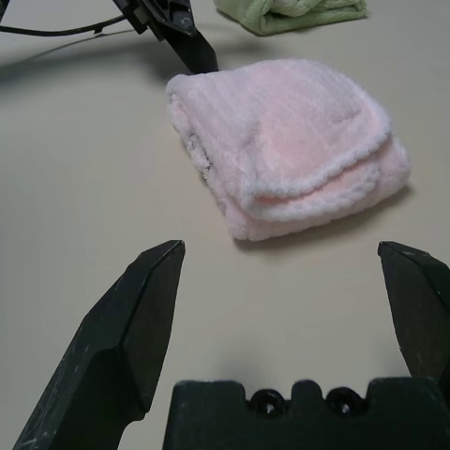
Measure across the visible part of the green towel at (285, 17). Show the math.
Actual size ≈ 17.4 cm
Edge pixels: (232, 17), (363, 17)
Size in the image = 363 − 232 = 131 px
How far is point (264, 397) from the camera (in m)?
0.065
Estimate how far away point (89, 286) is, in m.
0.194
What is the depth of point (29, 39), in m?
0.417
